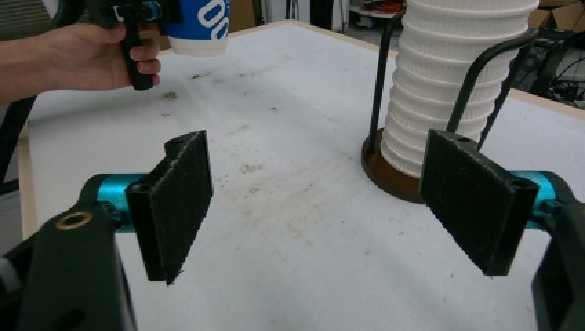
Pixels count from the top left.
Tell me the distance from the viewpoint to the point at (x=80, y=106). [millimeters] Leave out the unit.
410

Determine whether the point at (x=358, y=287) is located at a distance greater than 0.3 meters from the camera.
no

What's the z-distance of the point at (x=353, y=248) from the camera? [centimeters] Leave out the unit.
21.8

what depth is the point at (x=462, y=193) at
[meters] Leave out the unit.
0.085

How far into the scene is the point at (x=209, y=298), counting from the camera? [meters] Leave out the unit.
0.194

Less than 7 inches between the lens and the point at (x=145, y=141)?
no

